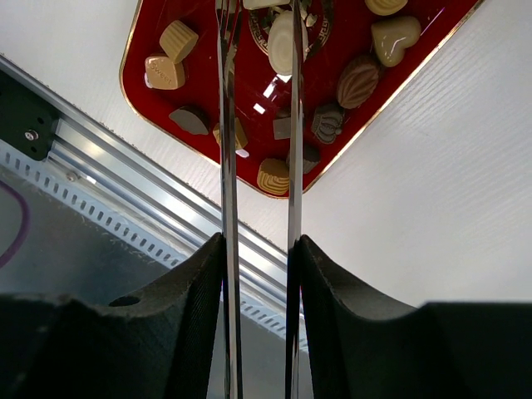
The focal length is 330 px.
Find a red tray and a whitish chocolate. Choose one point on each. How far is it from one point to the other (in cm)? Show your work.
Red tray: at (440, 17), depth: about 18.5 cm
Whitish chocolate: at (396, 35), depth: about 19.0 cm
Gap in the image plane: about 2.5 cm
Depth gap = 19.0 - 18.5 = 0.5 cm
Distance = sqrt(gap in the image plane^2 + depth gap^2) = sqrt(2.5^2 + 0.5^2) = 2.5 cm
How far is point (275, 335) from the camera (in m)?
0.438
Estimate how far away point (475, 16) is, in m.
0.186
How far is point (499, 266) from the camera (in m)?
0.291
